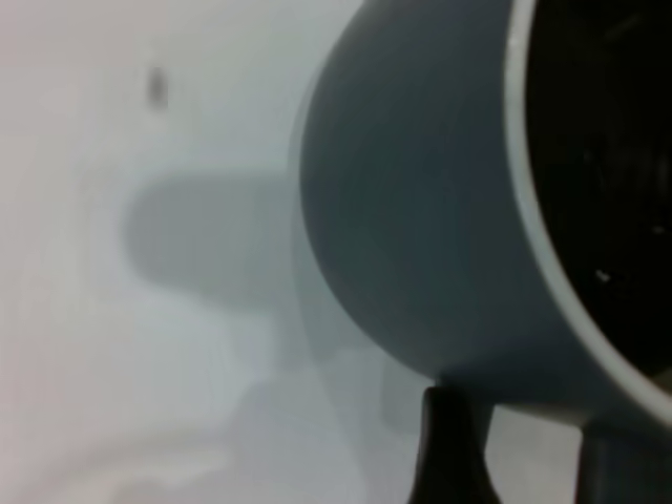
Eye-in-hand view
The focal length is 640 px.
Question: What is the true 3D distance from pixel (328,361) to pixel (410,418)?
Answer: ~30 millimeters

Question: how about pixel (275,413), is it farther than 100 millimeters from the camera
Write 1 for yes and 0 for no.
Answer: 1

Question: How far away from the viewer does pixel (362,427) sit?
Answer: ~181 millimeters

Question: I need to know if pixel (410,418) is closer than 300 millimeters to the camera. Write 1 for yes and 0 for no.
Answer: 1

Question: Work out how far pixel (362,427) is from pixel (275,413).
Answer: ~26 millimeters

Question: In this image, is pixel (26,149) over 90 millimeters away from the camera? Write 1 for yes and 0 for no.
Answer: 1

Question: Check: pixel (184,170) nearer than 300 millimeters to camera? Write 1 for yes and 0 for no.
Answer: 1

